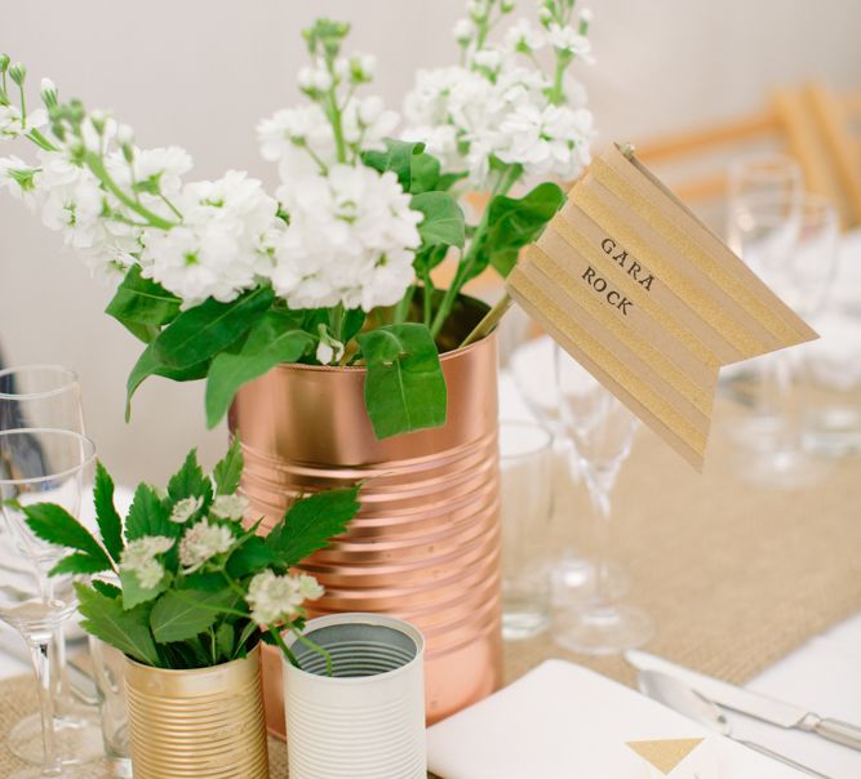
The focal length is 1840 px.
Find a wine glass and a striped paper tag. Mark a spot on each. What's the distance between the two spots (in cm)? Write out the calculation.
Wine glass: pixel (599, 473), depth ≈ 121.0 cm
Striped paper tag: pixel (649, 298), depth ≈ 101.7 cm
Offset in the image plane ≈ 10.6 cm
Depth offset = 121.0 − 101.7 = 19.3 cm
Distance = √(offset in the image plane² + depth offset²) = √(10.6² + 19.3²) = 22.0 cm
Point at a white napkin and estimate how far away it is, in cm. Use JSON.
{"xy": [572, 733], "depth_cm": 103.9}
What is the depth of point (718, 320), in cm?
101.9
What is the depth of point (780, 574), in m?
1.301
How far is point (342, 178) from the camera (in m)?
0.841
